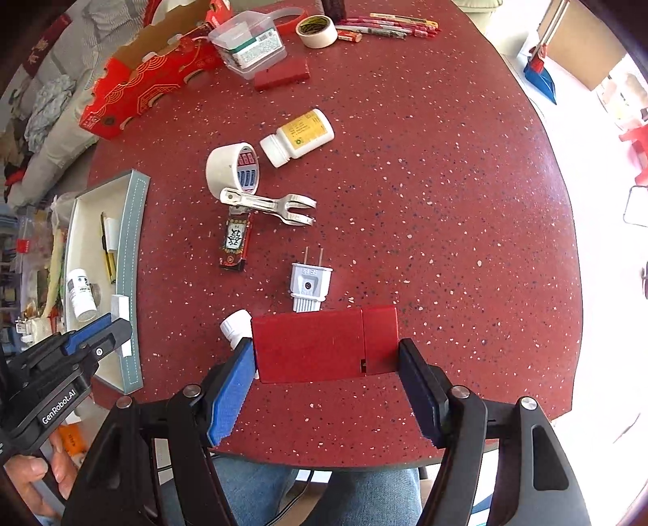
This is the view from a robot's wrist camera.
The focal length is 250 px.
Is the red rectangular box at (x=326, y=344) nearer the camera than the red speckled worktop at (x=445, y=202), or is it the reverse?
The red rectangular box.
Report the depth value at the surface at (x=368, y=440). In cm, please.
20.6 cm.
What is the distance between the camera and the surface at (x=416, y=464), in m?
0.195 m.
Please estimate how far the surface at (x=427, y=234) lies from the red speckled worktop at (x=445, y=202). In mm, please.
37 mm.
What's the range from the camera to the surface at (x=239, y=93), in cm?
24.3 cm.
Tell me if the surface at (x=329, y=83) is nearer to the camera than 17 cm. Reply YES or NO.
NO.
